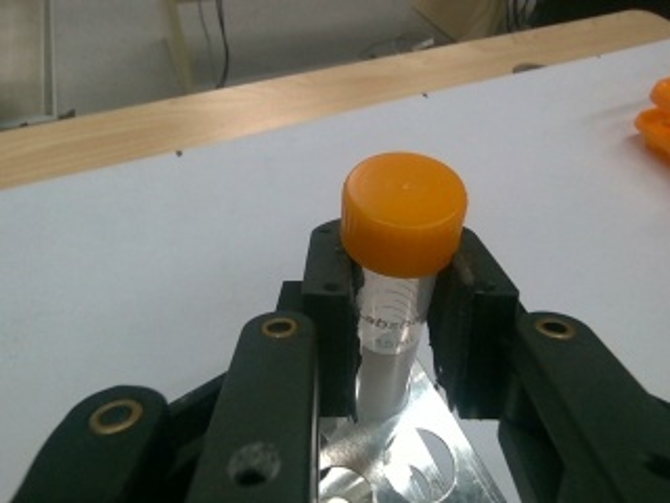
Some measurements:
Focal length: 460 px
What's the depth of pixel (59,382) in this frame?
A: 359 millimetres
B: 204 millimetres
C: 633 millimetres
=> B
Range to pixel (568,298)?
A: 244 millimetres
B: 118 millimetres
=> A
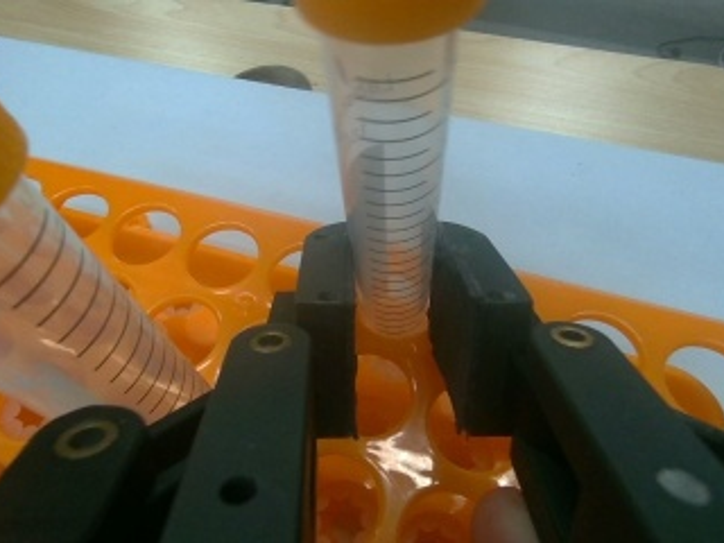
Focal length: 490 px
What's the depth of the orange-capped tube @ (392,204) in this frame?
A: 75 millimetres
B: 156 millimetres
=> A
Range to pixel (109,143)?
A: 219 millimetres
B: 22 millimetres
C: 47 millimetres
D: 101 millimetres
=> A
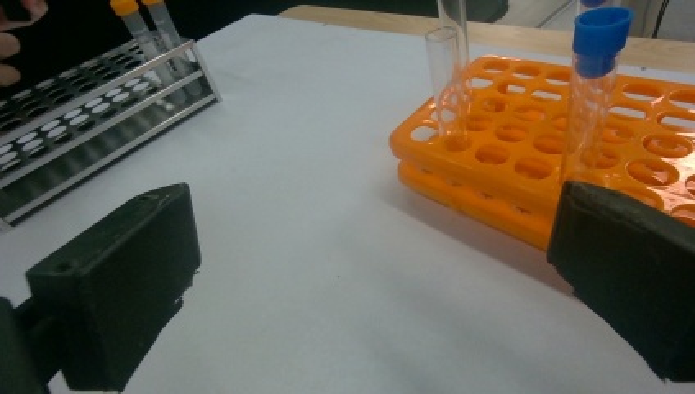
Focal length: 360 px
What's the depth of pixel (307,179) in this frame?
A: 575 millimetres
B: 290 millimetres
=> B
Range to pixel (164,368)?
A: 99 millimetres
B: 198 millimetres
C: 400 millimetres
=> B
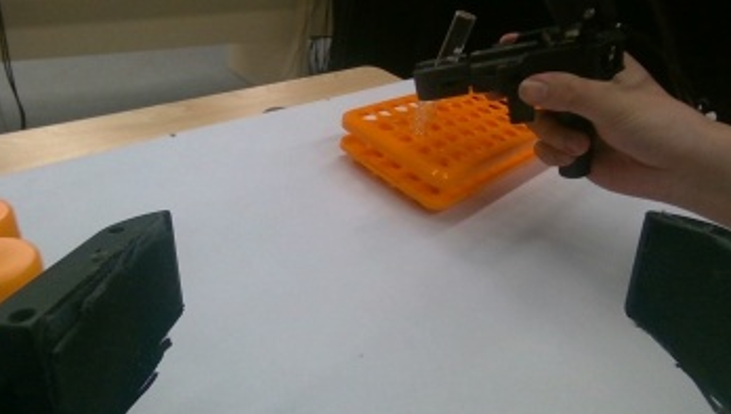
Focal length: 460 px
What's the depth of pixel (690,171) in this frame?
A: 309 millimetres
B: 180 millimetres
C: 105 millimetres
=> A
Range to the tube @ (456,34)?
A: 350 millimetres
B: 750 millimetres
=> A
